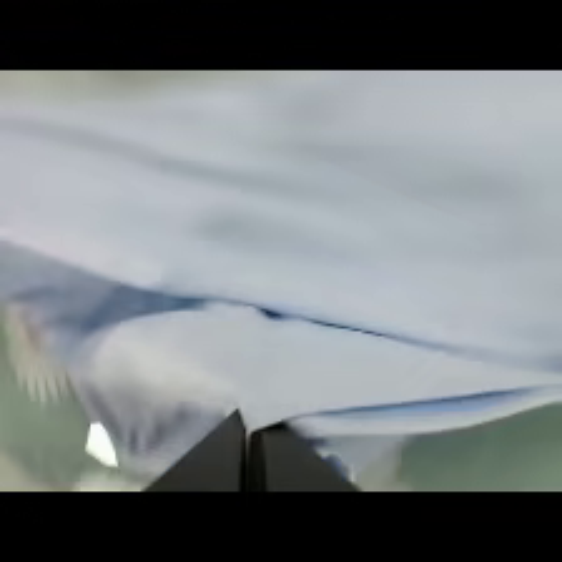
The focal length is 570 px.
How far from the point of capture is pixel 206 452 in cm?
15.4

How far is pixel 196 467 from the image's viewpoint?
14.3 cm

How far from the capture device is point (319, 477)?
13.8cm

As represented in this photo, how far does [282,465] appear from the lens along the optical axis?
0.147 metres
